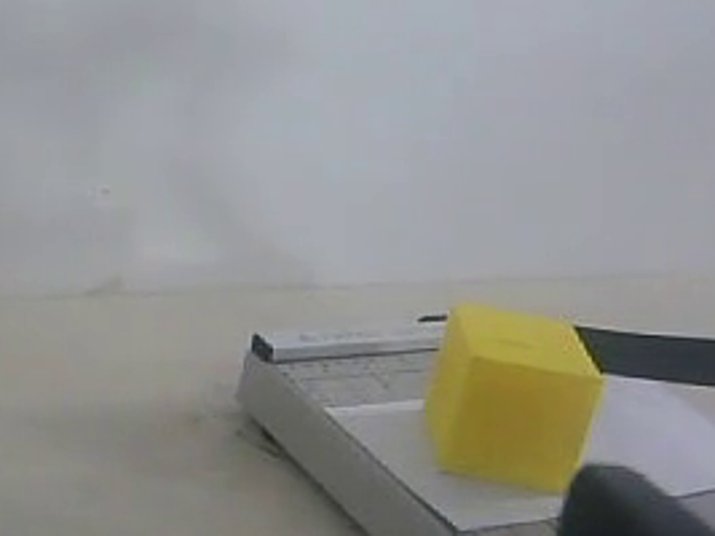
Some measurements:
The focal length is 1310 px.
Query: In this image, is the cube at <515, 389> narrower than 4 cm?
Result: no
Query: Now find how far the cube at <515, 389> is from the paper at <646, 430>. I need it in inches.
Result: Roughly 5.5 in in a straight line.
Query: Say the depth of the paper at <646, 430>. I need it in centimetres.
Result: The paper at <646, 430> sits about 68.4 cm away.
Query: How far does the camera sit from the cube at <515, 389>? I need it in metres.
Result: I'd estimate 0.579 m.
